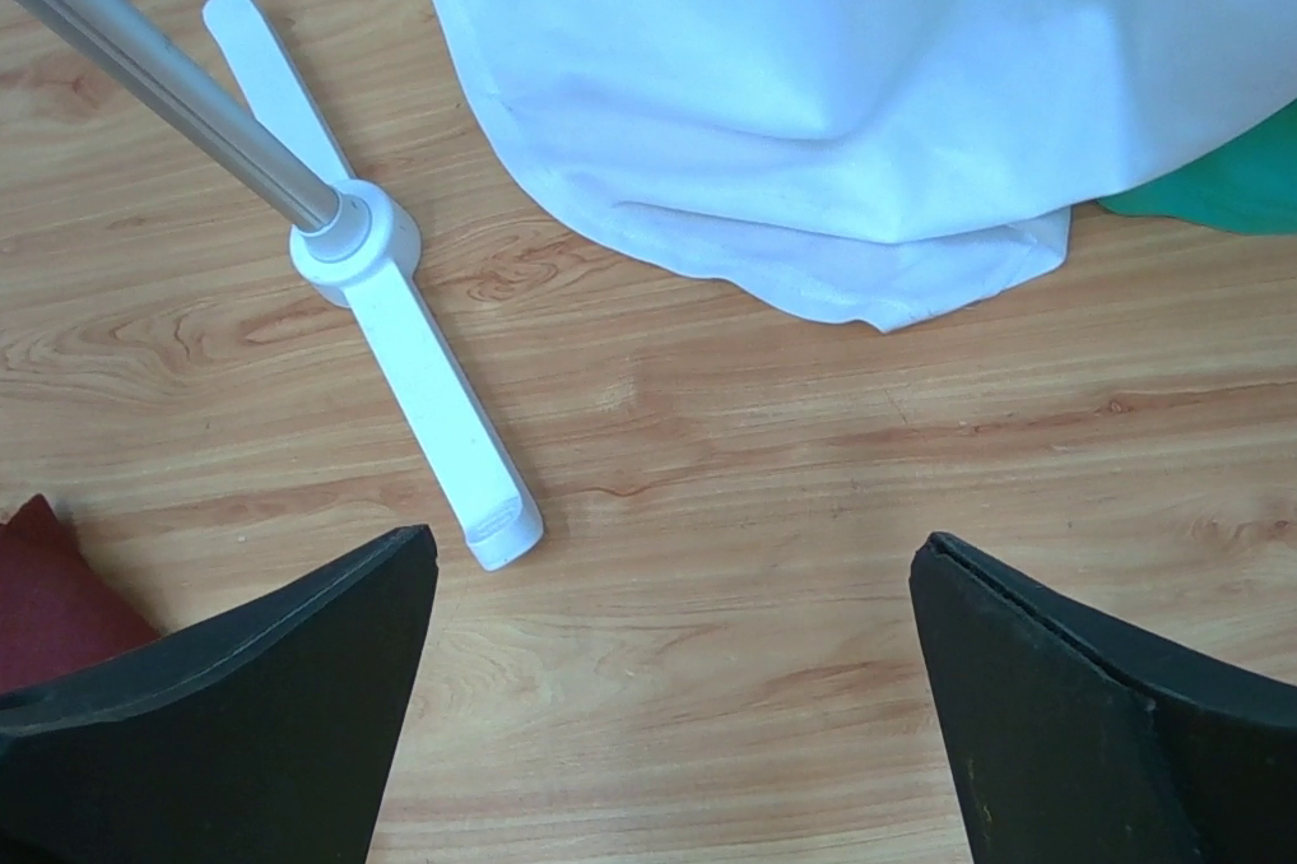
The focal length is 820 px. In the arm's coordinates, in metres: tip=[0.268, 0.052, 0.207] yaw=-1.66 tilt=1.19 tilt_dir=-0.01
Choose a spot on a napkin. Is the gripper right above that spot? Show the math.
Napkin: pixel (29, 593)
Going straight down, the gripper lands at: (772, 638)
Error right in the image ≈ -0.351 m
Error up in the image ≈ 0.026 m
Image right, in the arm's axes = (cos(yaw), sin(yaw)) = (cos(-1.66), sin(-1.66)) = (-0.089, -0.996)
Image up, in the arm's axes = (-sin(yaw), cos(yaw)) = (0.996, -0.089)
Move = error right × image right + error up × image up = -0.351 × (-0.089, -0.996) + 0.026 × (0.996, -0.089) = (0.057, 0.347) m
New position = tip + move = (0.268, 0.052) + (0.057, 0.347) = (0.325, 0.399) m
Length of the move = √(0.057² + 0.347²) = 0.352 m
Lined up (within 0.02 m)? 0.352 ≥ 0.02, so no
